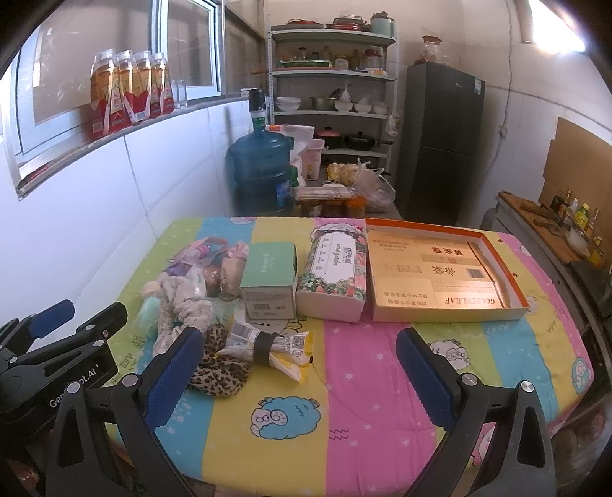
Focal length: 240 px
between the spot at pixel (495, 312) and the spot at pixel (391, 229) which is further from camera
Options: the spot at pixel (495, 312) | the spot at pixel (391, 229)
the spot at pixel (391, 229)
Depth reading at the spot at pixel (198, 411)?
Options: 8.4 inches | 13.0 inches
8.4 inches
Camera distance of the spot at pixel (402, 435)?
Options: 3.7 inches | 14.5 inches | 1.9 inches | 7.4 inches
7.4 inches
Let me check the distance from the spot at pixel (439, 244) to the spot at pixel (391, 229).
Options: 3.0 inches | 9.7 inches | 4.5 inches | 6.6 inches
4.5 inches
